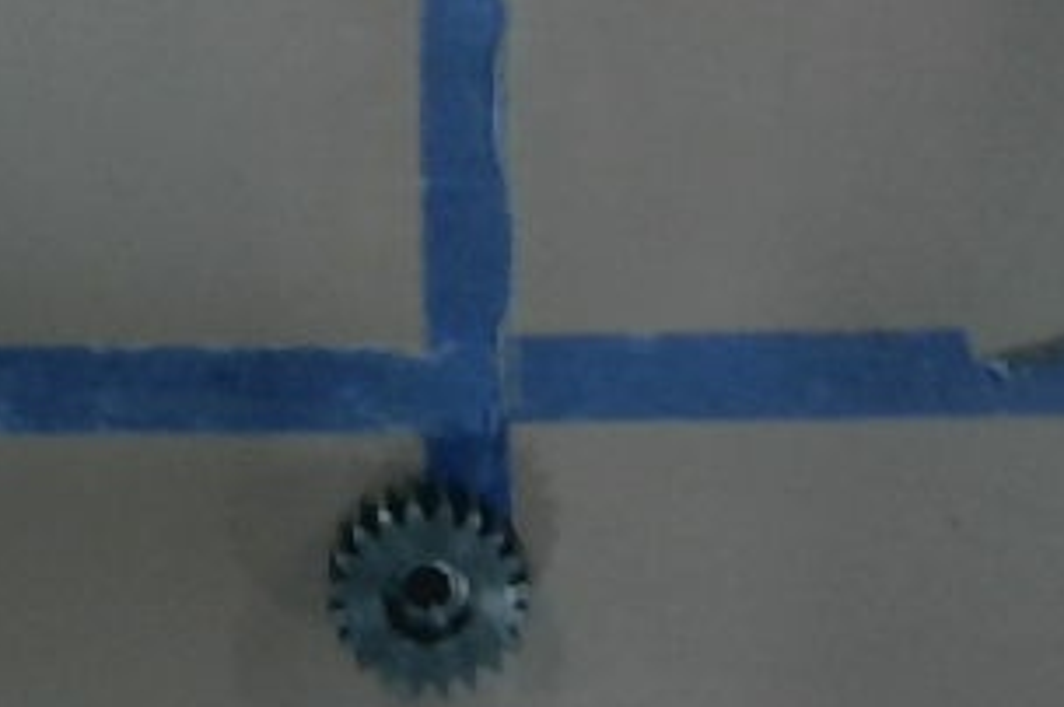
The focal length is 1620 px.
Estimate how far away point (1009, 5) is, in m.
0.173
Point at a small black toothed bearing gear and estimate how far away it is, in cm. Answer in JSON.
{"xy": [428, 565], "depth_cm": 17.7}
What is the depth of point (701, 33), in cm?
17.4
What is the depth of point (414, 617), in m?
0.178
